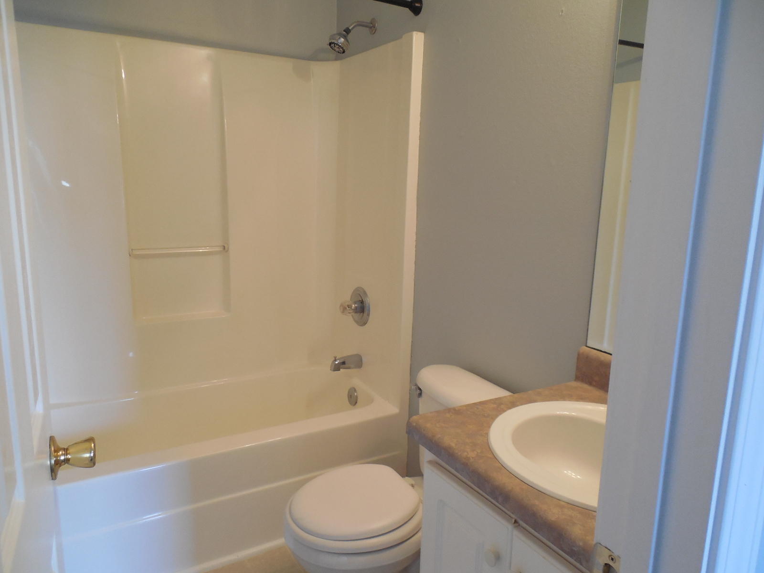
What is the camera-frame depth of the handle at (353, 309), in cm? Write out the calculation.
Edge pixels: (365, 289), (342, 314)
True size across the view: about 14.7 cm
Apparent size = sqrt((365 - 342)^2 + (314 - 289)^2) = 34 px
Focal length: about 550 px
Depth = focal length * true size / apparent size = 550 * 14.7 / 34 = 237.8 cm
